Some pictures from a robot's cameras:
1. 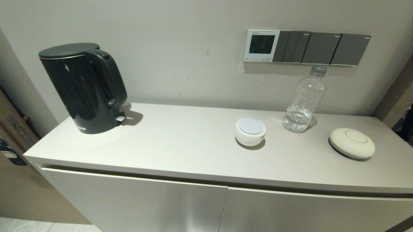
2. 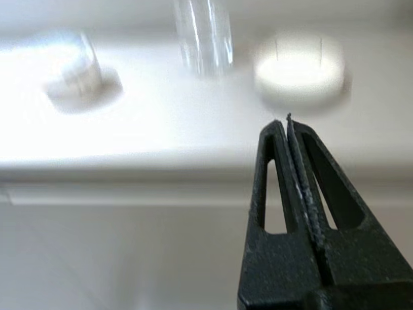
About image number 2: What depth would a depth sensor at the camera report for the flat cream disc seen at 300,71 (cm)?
36.0 cm.
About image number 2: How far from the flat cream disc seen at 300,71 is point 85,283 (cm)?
41.6 cm.
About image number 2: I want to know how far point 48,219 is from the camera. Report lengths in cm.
41.2 cm.
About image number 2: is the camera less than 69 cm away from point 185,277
Yes.
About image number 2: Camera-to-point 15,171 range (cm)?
37.7 cm.
